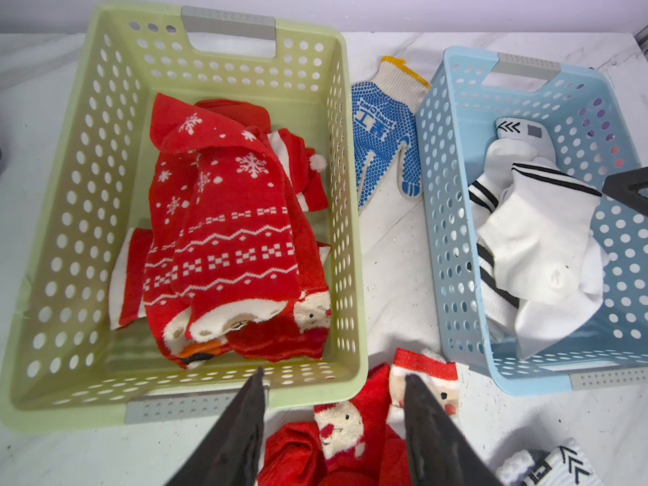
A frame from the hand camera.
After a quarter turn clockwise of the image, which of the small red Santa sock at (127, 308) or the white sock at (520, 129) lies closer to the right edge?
The white sock.
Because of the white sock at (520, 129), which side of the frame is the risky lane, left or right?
Right.
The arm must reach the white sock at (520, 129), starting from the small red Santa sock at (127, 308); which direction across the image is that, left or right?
Right.
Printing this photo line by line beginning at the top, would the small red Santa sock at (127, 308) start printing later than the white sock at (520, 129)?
Yes.
